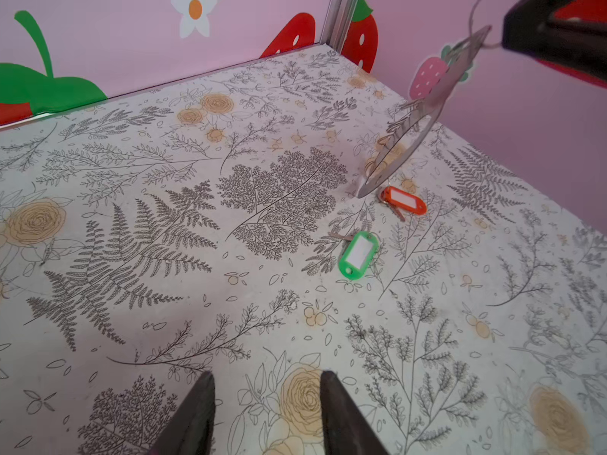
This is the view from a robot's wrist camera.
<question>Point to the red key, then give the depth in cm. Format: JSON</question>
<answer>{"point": [404, 205], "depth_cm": 26}</answer>
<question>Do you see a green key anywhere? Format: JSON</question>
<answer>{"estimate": true}</answer>
